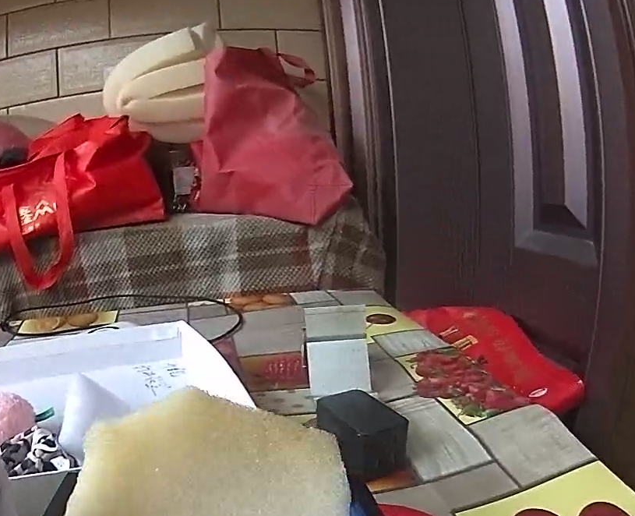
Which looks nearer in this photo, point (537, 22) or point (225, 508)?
point (225, 508)

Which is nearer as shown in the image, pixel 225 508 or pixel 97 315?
pixel 225 508

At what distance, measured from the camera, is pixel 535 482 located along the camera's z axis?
26.9 centimetres

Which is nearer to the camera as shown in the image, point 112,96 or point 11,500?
point 11,500

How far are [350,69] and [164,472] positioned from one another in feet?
3.131

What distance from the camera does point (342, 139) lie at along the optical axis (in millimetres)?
1007

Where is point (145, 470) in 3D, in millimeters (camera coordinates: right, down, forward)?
(-34, 43, 86)

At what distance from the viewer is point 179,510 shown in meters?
0.084

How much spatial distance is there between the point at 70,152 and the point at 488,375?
2.388 feet

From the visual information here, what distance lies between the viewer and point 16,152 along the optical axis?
2.755ft

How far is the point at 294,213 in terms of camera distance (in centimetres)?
78.8

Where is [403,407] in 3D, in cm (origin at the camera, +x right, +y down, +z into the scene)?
(7.5, 12.1, 38.7)

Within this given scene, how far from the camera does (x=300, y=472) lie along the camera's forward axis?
96mm

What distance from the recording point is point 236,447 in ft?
0.314

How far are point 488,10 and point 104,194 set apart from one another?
0.763 metres

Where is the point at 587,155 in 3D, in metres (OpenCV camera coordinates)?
(0.385, -0.161, 0.598)

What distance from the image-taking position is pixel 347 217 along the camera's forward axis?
817 millimetres

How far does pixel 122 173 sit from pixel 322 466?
2.571 feet

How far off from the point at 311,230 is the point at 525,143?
397 millimetres

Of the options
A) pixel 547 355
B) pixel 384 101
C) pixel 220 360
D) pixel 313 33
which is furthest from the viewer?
pixel 313 33

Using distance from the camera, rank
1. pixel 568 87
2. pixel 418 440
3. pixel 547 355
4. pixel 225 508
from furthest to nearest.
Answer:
1. pixel 547 355
2. pixel 568 87
3. pixel 418 440
4. pixel 225 508

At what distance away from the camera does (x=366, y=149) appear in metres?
0.926

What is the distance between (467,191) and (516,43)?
298mm
